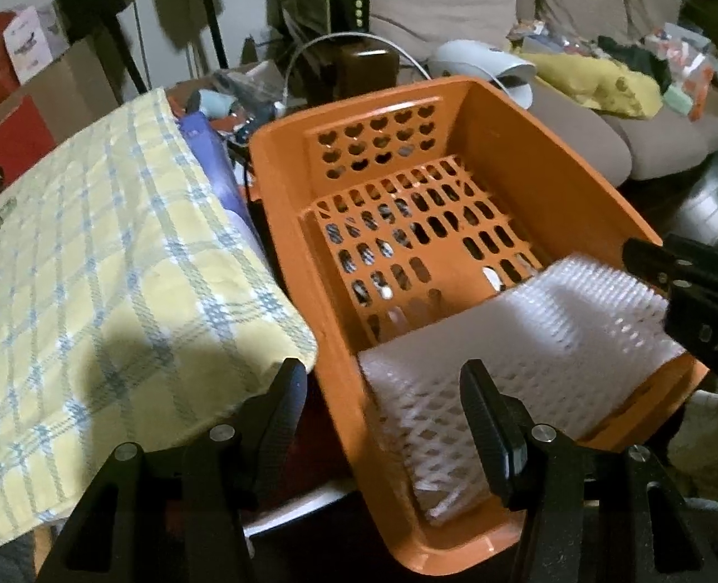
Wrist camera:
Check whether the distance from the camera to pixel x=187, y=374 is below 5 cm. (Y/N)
N.
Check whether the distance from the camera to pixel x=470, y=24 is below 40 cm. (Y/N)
N.
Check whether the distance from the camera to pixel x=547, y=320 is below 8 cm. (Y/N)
N.
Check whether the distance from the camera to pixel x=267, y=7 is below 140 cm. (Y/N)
Y.
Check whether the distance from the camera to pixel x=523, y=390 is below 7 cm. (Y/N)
N.
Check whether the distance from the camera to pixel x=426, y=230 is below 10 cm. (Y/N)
N.
